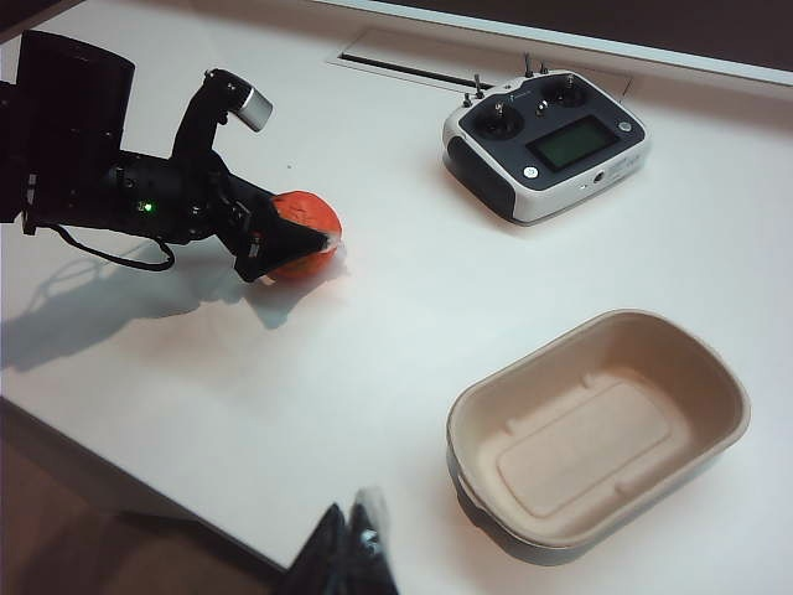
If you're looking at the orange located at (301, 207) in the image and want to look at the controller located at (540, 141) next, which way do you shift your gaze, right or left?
Right
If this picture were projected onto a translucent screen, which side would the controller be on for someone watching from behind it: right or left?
Left
